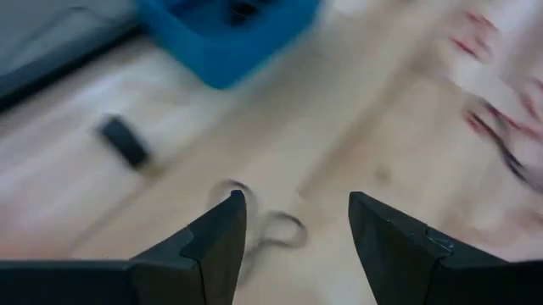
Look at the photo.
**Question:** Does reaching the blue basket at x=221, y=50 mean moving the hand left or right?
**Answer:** left

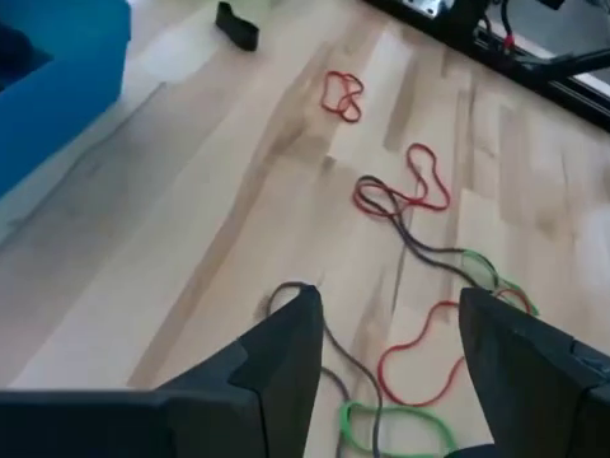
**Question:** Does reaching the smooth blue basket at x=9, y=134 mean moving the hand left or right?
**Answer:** left

